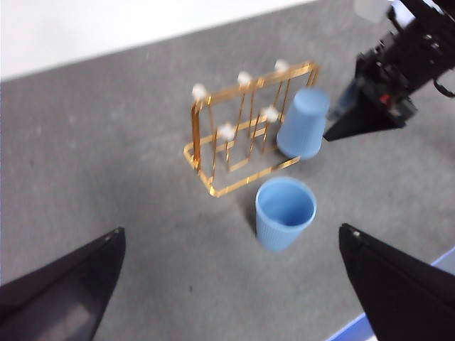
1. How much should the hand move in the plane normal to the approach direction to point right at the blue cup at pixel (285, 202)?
right 81 mm, down 149 mm
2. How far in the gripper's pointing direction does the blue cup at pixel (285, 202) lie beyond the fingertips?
~336 mm
